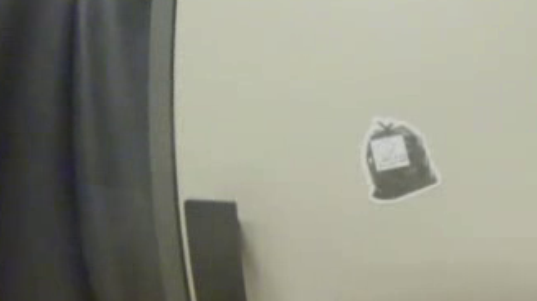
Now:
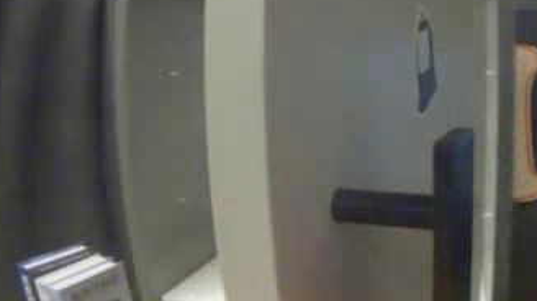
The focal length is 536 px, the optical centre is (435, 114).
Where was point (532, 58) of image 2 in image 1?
out of view
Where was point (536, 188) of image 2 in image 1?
out of view
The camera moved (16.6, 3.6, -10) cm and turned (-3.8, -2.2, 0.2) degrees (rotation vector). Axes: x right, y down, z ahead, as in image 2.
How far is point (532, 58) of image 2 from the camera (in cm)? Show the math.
Match in image 1: out of view, so can't triangulate
Estimated depth ≈ 94.7 cm
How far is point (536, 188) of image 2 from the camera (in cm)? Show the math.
Match in image 1: out of view, so can't triangulate
Estimated depth ≈ 96.1 cm
